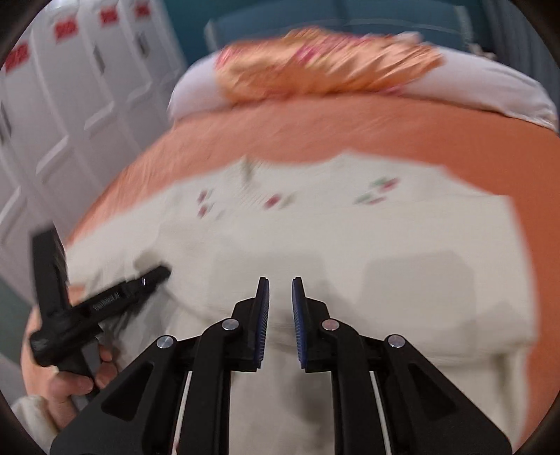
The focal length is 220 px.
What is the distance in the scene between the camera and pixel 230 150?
0.41 meters

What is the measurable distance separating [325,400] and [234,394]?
0.06 meters

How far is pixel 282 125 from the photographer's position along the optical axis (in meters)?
0.44

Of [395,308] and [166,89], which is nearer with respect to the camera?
[395,308]

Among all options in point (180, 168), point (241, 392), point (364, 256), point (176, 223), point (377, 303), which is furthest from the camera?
point (180, 168)

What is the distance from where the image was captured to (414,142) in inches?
10.84

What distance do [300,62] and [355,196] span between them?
55.1 cm

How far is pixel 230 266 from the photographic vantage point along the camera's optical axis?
191 millimetres

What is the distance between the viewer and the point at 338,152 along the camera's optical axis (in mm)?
301

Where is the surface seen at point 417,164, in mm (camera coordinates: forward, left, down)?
(208, -160, -75)

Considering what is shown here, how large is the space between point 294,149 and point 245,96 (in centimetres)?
47.7

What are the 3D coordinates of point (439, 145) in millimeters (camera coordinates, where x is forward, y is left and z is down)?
(259, -256, -134)

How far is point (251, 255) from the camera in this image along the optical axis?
19.2 cm

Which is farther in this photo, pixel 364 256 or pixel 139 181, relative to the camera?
pixel 139 181

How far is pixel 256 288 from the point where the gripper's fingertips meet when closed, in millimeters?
43

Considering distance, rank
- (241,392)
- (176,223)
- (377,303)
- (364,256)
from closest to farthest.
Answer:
(241,392) < (377,303) < (364,256) < (176,223)

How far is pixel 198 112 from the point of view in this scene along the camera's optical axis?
76.4cm

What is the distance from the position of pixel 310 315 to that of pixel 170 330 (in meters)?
0.14

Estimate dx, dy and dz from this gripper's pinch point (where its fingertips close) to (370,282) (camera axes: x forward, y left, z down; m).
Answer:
(0.017, -0.066, 0.003)

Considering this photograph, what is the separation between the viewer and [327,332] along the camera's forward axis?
7.3 cm

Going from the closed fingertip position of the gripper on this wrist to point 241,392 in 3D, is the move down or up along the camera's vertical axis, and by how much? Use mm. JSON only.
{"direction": "down", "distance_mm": 72}

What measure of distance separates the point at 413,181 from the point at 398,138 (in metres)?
0.14

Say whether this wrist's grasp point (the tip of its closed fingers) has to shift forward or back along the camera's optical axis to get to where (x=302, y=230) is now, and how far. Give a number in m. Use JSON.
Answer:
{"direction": "forward", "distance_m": 0.070}

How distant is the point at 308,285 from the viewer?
16.0 centimetres

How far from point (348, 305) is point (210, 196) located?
0.737ft

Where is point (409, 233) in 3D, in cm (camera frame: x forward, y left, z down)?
(16.2, -11.2, 0.4)

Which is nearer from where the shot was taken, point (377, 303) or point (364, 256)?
point (377, 303)
